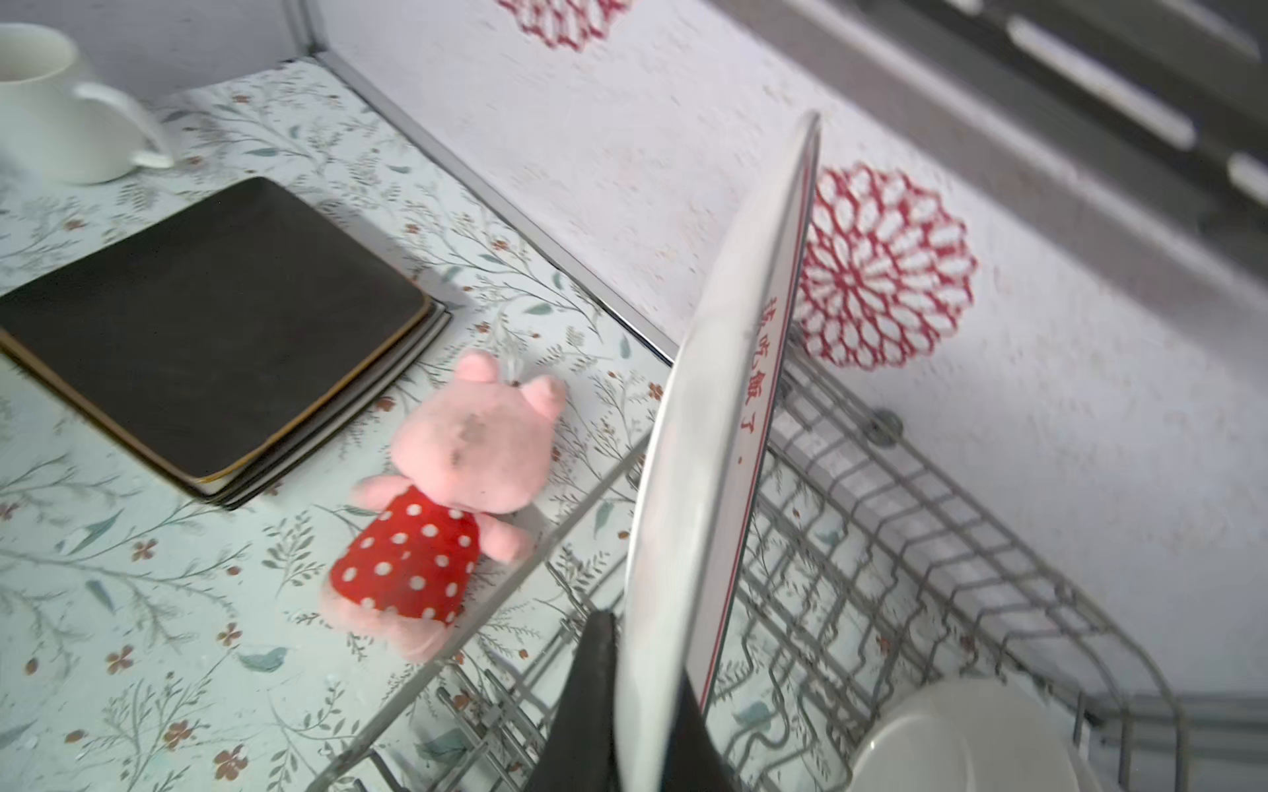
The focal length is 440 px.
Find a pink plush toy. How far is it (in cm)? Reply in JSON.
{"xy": [473, 441], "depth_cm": 30.9}
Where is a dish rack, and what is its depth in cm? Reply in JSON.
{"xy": [891, 592], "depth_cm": 42.1}
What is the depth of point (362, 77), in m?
0.59
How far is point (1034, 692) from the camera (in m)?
0.41
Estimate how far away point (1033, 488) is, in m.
0.38
